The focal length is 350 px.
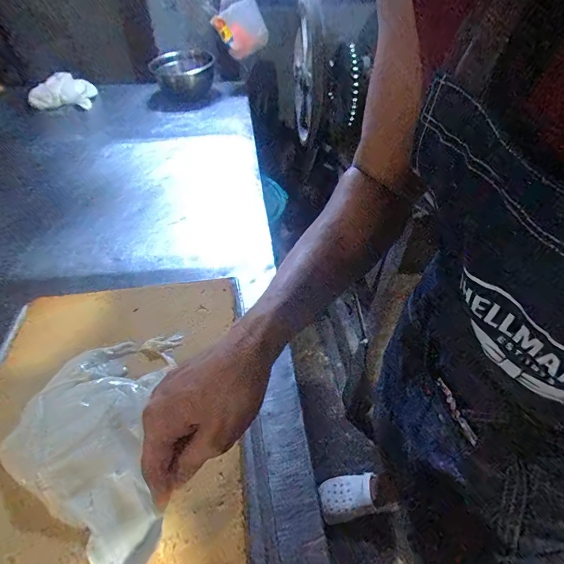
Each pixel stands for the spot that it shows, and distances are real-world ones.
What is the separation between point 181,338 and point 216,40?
1.12 m

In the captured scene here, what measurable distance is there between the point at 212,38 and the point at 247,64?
0.456 ft

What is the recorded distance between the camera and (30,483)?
1.009 feet

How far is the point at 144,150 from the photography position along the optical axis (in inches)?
35.33

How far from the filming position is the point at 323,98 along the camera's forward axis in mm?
1123

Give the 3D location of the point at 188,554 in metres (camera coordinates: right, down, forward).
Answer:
(-0.076, 0.221, 0.284)

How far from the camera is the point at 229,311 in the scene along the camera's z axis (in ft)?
1.55

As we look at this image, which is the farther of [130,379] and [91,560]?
[130,379]

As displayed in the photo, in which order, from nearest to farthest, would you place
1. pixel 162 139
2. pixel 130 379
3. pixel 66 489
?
pixel 66 489 < pixel 130 379 < pixel 162 139

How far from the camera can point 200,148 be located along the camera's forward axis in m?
0.96

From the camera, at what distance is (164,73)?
1.07 meters

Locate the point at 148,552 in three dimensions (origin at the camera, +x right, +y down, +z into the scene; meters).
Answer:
(-0.105, 0.213, 0.277)

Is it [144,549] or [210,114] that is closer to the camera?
[144,549]

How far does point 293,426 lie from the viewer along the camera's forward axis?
0.39 m

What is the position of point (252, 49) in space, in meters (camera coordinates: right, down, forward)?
(-0.097, -0.752, 1.135)

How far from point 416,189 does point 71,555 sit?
17.02 inches

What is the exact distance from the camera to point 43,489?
0.30 m

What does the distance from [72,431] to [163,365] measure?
0.11 metres

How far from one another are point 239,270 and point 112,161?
0.48 meters

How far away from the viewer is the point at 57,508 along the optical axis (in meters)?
0.30

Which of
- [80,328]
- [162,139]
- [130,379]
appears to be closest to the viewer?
[130,379]

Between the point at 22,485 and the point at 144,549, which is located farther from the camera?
the point at 22,485

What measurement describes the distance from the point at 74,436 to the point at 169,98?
3.472 ft
